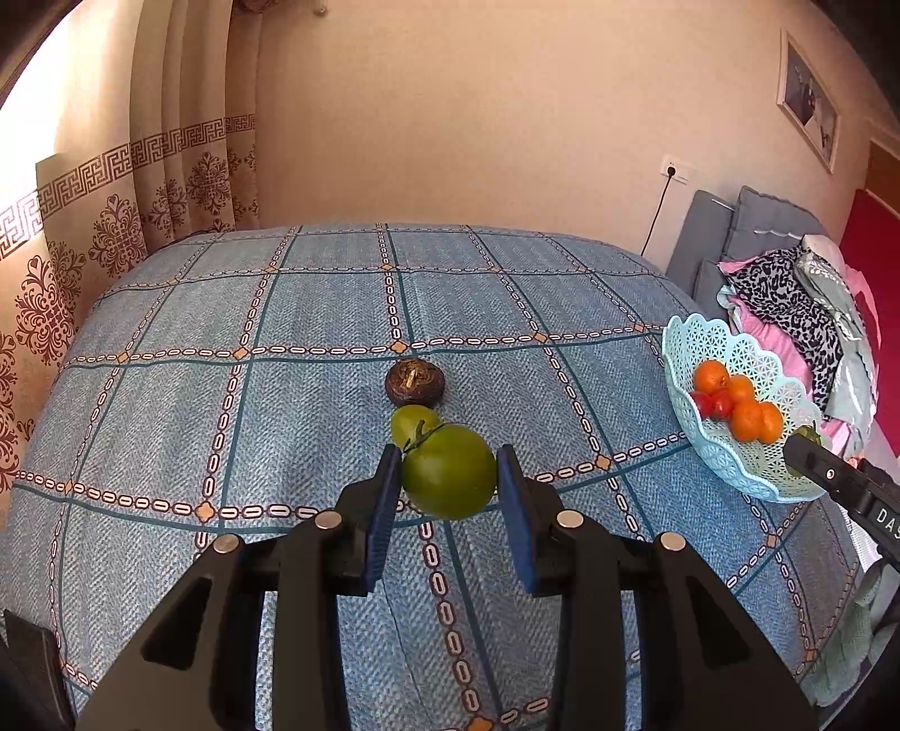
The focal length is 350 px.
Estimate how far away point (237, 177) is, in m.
0.76
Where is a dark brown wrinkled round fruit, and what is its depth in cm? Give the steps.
Position in the image: (414, 379)
Endpoints: (385, 382), (444, 382)
Size in the image = 444 - 385 = 59 px
True size ≈ 3.9 cm
Depth = focal length × true size / size in the image = 350 × 3.9 / 59 = 23.1 cm
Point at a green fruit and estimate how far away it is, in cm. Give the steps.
Position in the image: (448, 475)
Endpoints: (416, 505), (486, 443)
Size in the image = √((486 - 416)² + (505 - 443)²) = 94 px
True size ≈ 3.2 cm
Depth = focal length × true size / size in the image = 350 × 3.2 / 94 = 11.9 cm
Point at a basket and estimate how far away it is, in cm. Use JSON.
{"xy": [714, 442], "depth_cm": 16.4}
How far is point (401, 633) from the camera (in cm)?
12.7
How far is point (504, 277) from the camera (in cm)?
37.7
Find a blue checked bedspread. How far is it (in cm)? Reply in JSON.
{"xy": [220, 397], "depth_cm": 20.4}
